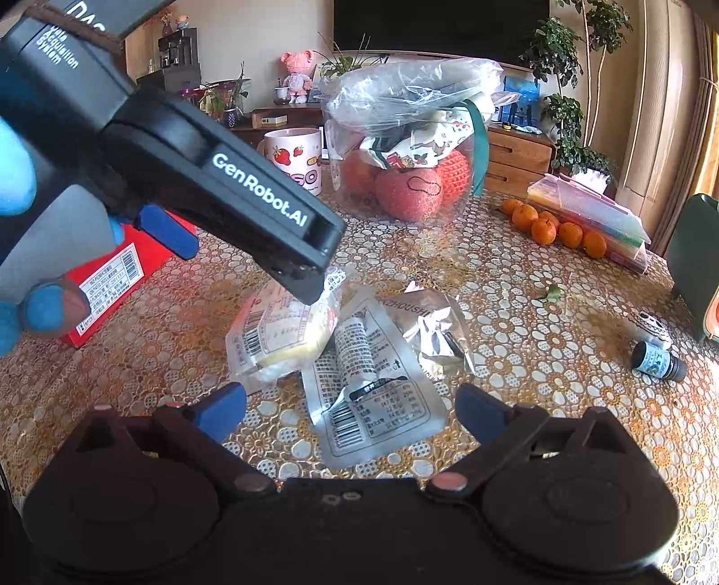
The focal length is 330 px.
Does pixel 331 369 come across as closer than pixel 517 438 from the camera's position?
No

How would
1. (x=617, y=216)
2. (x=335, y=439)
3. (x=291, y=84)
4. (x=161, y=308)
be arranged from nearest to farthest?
(x=335, y=439) < (x=161, y=308) < (x=617, y=216) < (x=291, y=84)

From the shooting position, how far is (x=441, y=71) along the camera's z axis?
30.9cm

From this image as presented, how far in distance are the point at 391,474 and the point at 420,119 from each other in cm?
34.3

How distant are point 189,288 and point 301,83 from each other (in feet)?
6.530

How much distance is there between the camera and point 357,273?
0.301 m

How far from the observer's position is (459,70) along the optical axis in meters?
0.303

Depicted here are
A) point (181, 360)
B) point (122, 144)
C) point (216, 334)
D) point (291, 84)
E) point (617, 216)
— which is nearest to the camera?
point (122, 144)

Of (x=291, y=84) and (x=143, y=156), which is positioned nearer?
(x=143, y=156)

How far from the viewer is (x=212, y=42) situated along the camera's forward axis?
1.754 m

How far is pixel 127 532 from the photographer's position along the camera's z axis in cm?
3.6

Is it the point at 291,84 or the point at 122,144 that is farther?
the point at 291,84

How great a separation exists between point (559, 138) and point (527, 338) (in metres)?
1.556

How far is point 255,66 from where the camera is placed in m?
1.784

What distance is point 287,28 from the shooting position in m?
1.550

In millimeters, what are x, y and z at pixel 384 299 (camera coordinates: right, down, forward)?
(19, -5, 206)

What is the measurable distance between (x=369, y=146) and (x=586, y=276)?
290 mm

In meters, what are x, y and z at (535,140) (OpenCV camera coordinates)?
(0.814, -0.744, 1.198)

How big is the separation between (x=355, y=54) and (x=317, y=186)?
165.6cm

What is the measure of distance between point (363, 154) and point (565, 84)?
149.6 cm

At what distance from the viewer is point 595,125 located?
3.619ft

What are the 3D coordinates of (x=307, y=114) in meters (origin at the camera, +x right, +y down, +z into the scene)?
(-0.264, -1.116, 1.704)

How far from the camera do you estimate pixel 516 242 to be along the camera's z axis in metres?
0.362
